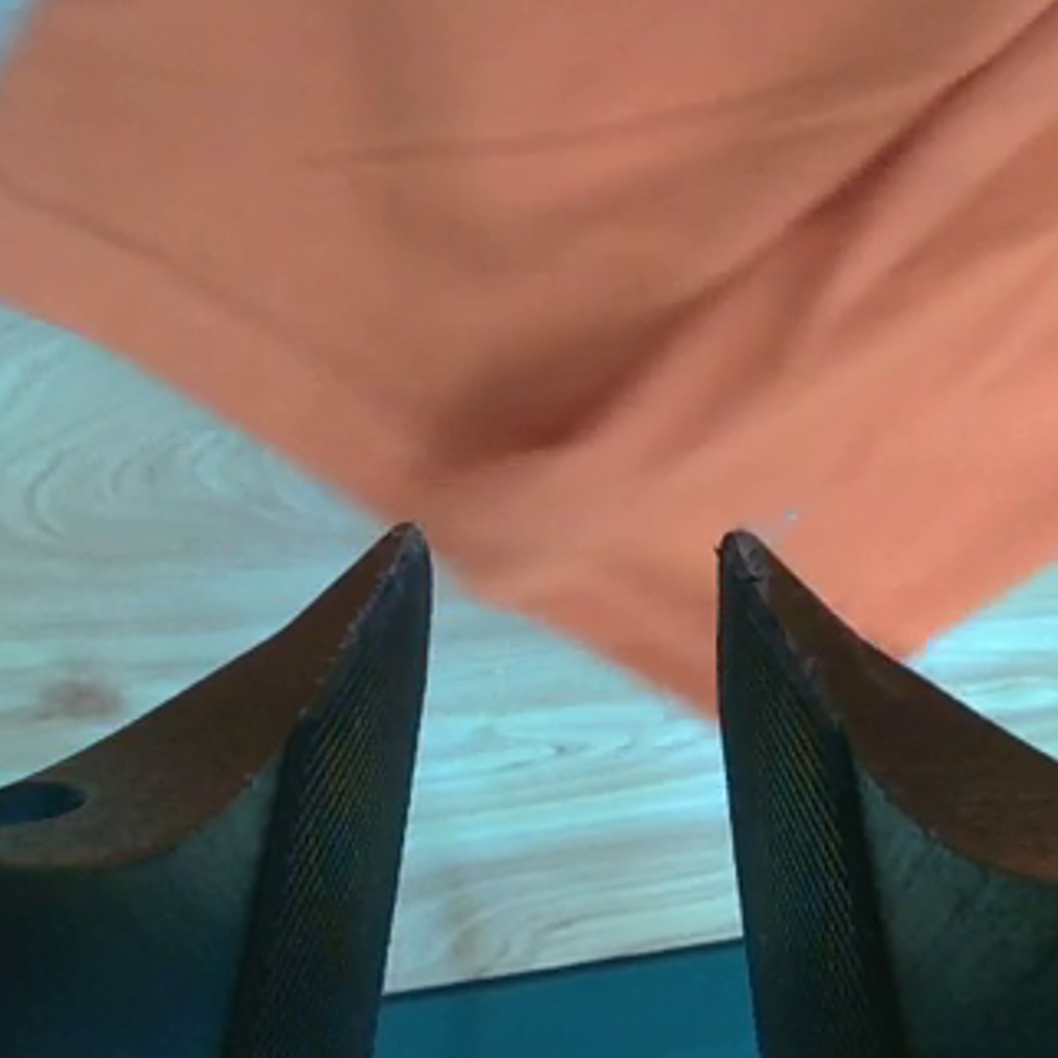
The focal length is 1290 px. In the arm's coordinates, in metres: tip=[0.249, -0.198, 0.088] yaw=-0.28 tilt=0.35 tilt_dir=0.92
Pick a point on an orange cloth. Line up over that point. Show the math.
Orange cloth: at (826, 67)
Where the gripper would land: (514, 270)
Gap right in the picture: about 0.050 m
Gap up in the picture: about 0.033 m
Picture right, in the arm's axes = (cos(yaw), sin(yaw)) = (cos(-0.28), sin(-0.28)) = (0.961, -0.276)
Picture up, in the arm's axes = (-sin(yaw), cos(yaw)) = (0.276, 0.961)
Move = gap right * picture right + gap up * picture up = 0.050 * (0.961, -0.276) + 0.033 * (0.276, 0.961) = (0.057, 0.018) m
Goal = tip + move = (0.249, -0.198) + (0.057, 0.018) = (0.306, -0.180) m
Length of the move = sqrt(0.057^2 + 0.018^2) = 0.060 m
Lined up before moving (within 0.02 m)? 0.060 >= 0.02, so no
